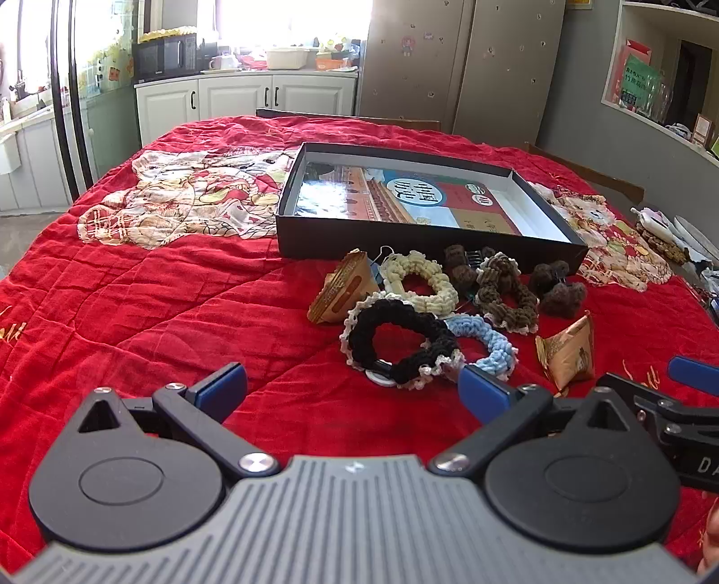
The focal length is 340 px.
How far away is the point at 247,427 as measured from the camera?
0.169 metres

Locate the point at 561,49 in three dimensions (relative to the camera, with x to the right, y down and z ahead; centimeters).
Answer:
(104.5, -120.2, 113.7)

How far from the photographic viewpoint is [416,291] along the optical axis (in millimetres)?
270

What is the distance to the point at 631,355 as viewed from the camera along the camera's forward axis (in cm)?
23.3

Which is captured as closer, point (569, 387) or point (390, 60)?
point (569, 387)

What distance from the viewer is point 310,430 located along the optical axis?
173mm

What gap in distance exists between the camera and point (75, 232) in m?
0.285

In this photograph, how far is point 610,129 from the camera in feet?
3.178

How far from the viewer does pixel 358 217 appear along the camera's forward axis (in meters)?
0.346

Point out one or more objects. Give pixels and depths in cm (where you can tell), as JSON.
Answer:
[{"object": "dark box", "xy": [405, 243], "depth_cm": 28.5}, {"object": "black hair tie", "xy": [400, 344]}, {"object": "red cloth", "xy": [135, 292], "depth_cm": 23.8}]

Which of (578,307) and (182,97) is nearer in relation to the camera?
(578,307)

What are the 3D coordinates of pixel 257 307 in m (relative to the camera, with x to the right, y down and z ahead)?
(-0.074, 0.016, 0.243)

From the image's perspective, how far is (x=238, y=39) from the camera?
1.671 metres

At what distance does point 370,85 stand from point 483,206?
1.182m

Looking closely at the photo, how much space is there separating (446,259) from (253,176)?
29.0 centimetres

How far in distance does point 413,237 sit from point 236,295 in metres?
0.154

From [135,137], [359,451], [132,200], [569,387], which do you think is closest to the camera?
[359,451]

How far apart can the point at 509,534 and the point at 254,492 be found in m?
0.044
